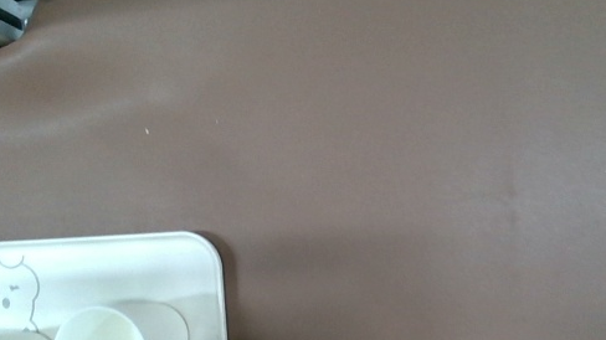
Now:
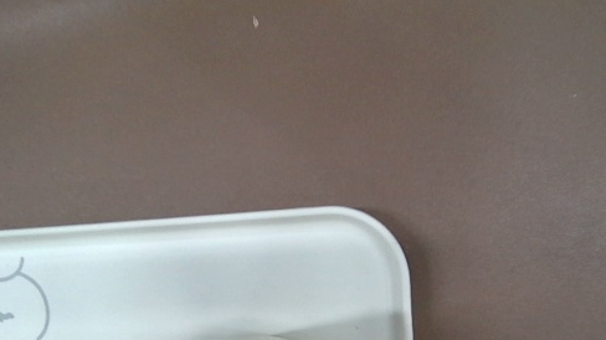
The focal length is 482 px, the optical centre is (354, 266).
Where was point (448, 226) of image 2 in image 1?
[244, 241]
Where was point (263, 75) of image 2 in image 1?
[151, 159]
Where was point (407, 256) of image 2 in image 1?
[225, 256]
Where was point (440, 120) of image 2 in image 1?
[239, 187]
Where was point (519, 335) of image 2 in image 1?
[279, 297]
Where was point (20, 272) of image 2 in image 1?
[22, 263]
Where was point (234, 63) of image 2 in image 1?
[136, 153]
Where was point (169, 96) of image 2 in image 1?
[102, 168]
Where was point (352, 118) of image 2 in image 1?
[196, 184]
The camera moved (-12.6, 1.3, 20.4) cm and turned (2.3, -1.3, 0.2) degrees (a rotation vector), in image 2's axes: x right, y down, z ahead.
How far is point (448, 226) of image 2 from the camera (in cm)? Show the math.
In image 1: (244, 241)
Lens distortion: small
With the camera's turn undone = (244, 241) rotated by (-2.3, 1.3, -0.2) degrees = (256, 261)
Parallax in x = 256 − 448 = -192 px
Pixels from centre = 256 − 354 = -98 px
Depth = (focal length × move right − pixels from centre × move ahead) ÷ parallax = (482 × (-12.6) − (-98) × 20.4) ÷ (-192) = (-6073.2 − (-1999.2)) ÷ (-192) = -4074 ÷ (-192) = 21.2 cm
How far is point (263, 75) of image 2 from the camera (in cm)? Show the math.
In image 1: (151, 159)
Lens distortion: small
With the camera's turn undone = (151, 159) rotated by (-2.3, 1.3, -0.2) degrees = (165, 181)
Parallax in y = 181 − 75 = 106 px
Pixels from centre = 181 − 266 = -85 px
Depth = (focal length × move down − pixels from centre × move ahead) ÷ parallax = (482 × 1.3 − (-85) × 20.4) ÷ 106 = (626.6 − (-1734)) ÷ 106 = 2360.6 ÷ 106 = 22.3 cm
